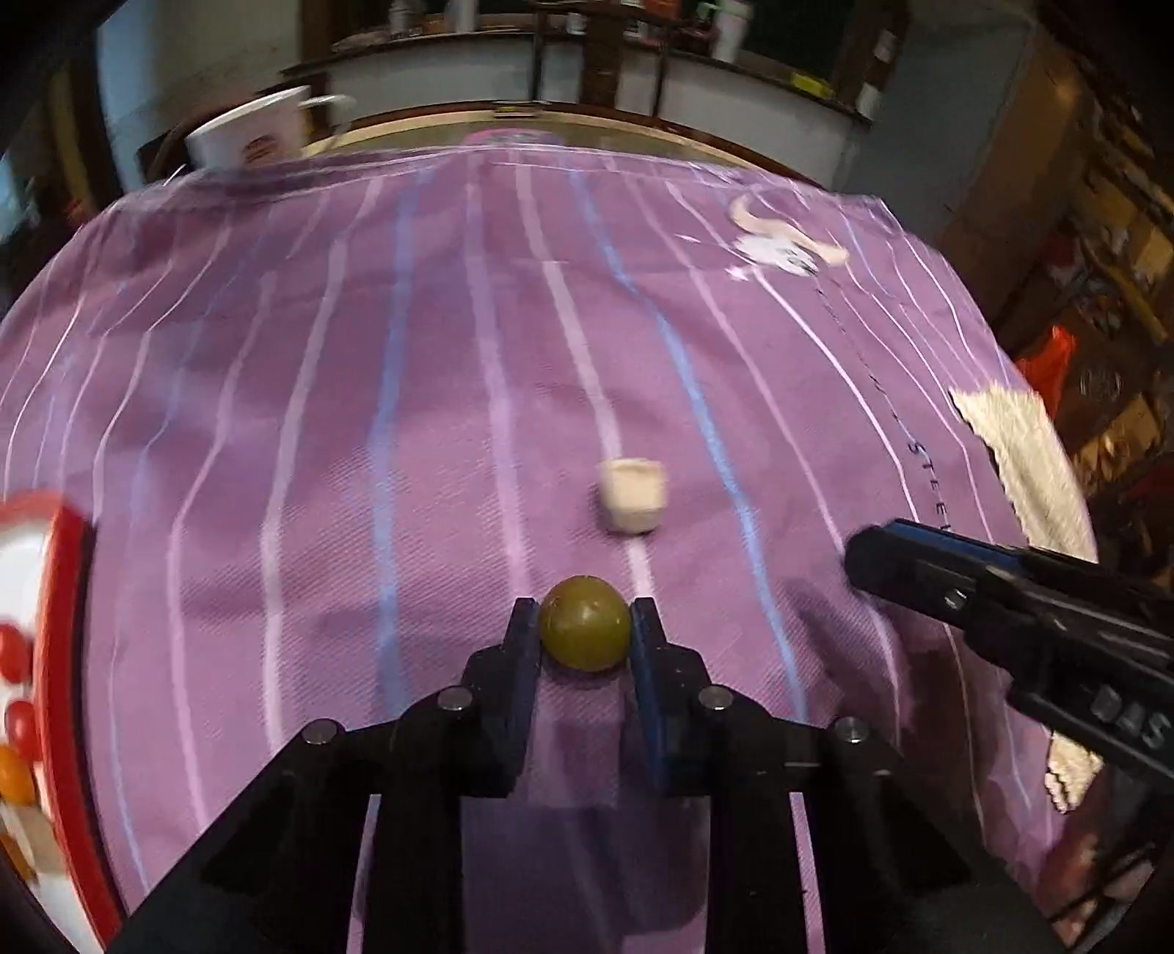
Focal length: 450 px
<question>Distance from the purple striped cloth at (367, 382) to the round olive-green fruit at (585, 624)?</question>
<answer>About 13.4 centimeters</answer>
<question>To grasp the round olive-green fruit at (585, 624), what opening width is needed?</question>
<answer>About 2.3 centimeters</answer>
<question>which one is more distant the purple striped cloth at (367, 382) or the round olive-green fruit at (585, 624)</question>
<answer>The purple striped cloth</answer>
